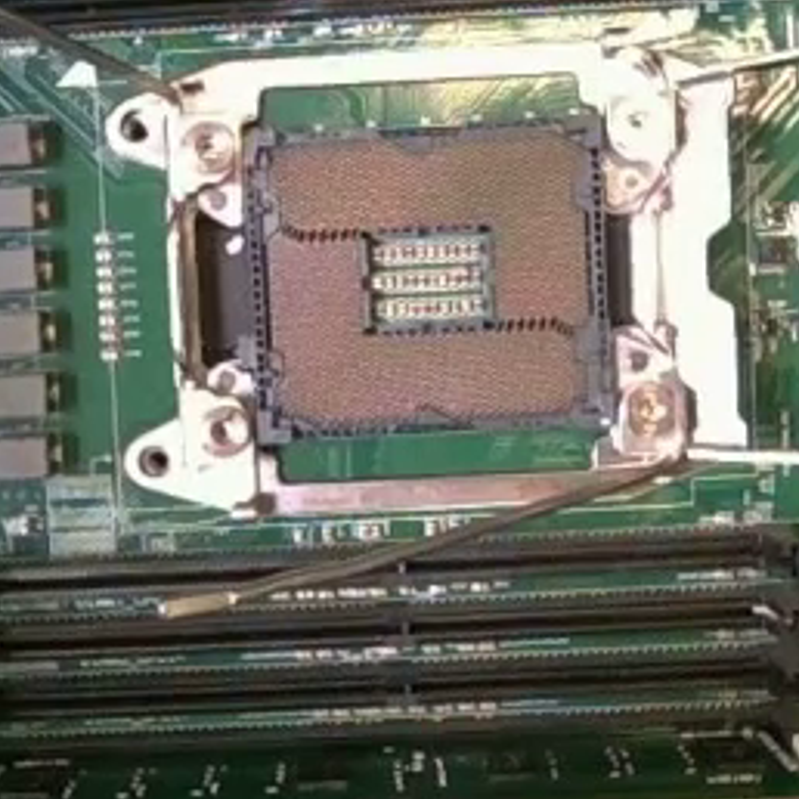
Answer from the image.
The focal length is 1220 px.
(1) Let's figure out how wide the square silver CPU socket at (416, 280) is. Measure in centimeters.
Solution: about 9 cm
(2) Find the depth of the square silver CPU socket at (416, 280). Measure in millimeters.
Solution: about 204 mm
